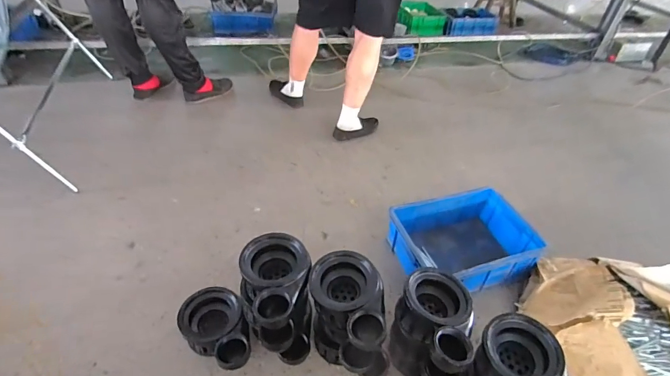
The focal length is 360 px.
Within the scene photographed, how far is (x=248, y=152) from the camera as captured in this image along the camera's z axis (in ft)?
4.789

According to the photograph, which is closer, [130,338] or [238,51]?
[130,338]

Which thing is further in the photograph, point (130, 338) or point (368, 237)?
point (368, 237)

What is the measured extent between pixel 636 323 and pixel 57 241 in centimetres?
163.7

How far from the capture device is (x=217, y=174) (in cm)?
134.4

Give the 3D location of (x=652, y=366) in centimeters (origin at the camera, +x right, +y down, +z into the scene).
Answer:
(77.6, 43.7, 82.3)

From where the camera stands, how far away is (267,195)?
1.298 metres

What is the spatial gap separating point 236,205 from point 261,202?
8.4cm

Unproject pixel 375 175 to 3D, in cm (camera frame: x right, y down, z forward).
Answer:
(16.1, -4.8, 142.7)

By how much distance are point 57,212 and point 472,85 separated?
2060 millimetres

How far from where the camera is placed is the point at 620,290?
88.5cm

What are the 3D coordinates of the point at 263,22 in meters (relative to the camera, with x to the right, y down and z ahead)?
(-0.449, -1.050, 2.381)

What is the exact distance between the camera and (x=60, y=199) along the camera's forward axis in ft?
3.950

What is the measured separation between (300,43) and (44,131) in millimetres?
979

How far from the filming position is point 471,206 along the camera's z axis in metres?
1.174

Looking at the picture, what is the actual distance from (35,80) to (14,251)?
1147 millimetres

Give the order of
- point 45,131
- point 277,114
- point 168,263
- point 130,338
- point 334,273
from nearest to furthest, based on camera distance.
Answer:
point 334,273 → point 130,338 → point 168,263 → point 45,131 → point 277,114

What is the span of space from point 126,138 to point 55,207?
422 mm

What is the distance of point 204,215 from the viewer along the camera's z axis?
1215 millimetres

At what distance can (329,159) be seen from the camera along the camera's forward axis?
58.68 inches

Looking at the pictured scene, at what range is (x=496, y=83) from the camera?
82.58 inches

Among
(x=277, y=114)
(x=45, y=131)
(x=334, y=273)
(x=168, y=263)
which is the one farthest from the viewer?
(x=277, y=114)
